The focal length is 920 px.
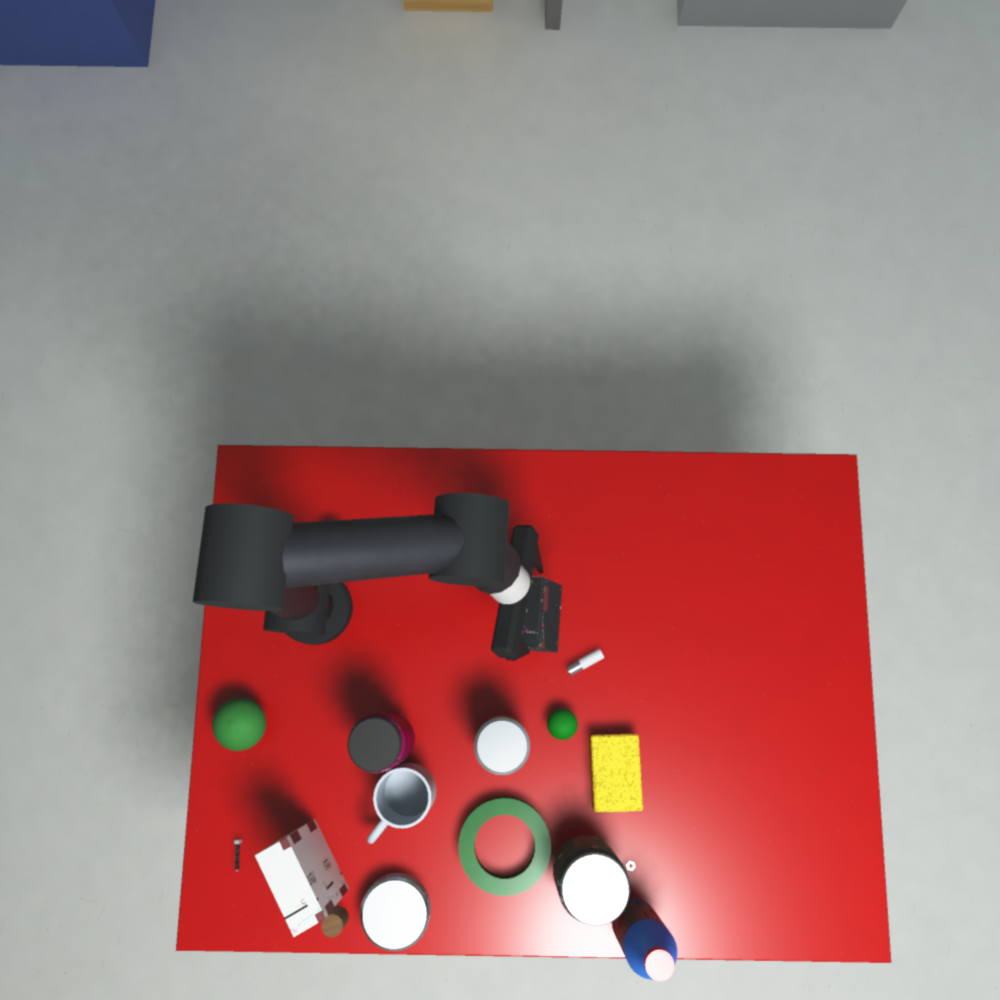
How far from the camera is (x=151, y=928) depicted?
1859 millimetres

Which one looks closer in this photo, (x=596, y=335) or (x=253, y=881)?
(x=253, y=881)

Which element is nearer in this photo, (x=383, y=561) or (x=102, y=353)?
(x=383, y=561)

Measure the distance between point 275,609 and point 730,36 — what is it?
2097mm

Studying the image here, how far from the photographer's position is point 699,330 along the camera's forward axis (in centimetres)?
212.8

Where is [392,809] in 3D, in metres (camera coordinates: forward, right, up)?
(1.180, -0.137, -0.396)

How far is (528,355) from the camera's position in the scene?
211.6 cm

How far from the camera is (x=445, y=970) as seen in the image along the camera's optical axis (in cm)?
184.2

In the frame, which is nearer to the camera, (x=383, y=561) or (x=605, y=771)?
(x=383, y=561)

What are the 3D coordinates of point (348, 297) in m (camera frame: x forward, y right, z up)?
(2.146, -0.352, 0.471)

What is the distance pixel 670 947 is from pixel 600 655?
1.160ft

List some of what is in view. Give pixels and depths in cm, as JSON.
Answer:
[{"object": "can", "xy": [395, 912], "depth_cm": 112.5}, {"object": "battery", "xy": [584, 662], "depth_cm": 120.8}]

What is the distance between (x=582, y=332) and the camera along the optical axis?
2127mm

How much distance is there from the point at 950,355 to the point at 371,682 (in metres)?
1.606

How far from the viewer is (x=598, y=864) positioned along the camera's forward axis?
105.0cm

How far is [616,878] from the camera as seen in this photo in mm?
1047

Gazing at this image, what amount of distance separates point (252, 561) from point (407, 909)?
59.0 centimetres

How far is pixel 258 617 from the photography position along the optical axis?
1.235 m
